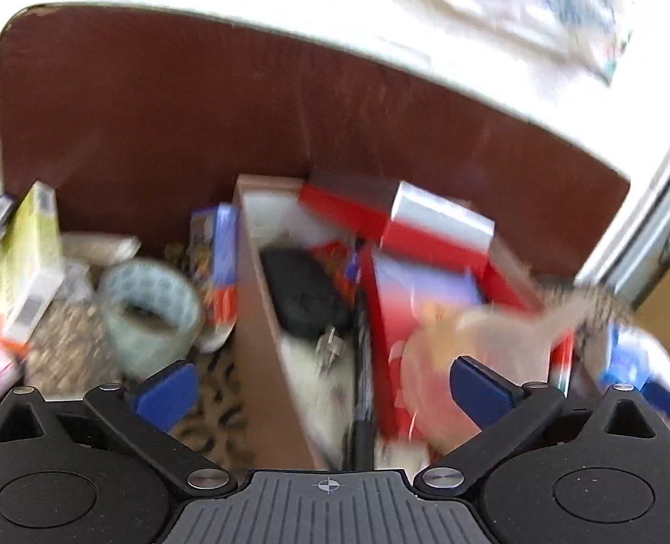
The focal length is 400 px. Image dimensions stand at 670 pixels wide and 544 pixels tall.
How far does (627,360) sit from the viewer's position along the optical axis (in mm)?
419

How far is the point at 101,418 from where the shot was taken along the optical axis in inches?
2.96

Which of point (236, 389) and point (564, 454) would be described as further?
point (236, 389)

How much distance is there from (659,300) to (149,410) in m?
1.520

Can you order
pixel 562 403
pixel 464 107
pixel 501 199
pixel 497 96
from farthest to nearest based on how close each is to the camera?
pixel 501 199 > pixel 497 96 > pixel 464 107 > pixel 562 403

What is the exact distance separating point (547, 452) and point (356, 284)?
0.694 feet

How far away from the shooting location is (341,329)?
23.6 cm

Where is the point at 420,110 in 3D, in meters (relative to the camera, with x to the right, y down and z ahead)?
(0.080, -0.149, 0.344)

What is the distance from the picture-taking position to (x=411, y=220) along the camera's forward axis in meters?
0.240

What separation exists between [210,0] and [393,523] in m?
0.319

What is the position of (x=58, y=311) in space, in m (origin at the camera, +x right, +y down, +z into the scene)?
(-0.185, 0.027, 0.220)

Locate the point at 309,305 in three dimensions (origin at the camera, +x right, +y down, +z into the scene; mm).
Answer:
(-15, 20, 240)

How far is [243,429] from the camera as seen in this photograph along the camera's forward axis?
0.929ft

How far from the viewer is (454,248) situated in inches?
10.39

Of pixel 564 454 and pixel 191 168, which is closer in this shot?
pixel 564 454

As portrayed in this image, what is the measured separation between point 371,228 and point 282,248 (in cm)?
7.4

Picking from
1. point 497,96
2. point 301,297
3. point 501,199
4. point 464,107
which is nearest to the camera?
point 301,297

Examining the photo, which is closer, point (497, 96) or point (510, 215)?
point (497, 96)

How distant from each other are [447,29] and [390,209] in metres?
0.223

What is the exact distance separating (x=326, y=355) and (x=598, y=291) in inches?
27.84

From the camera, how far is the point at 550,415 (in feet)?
0.261

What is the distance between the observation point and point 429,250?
25.4 centimetres

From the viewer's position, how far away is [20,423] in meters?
0.070
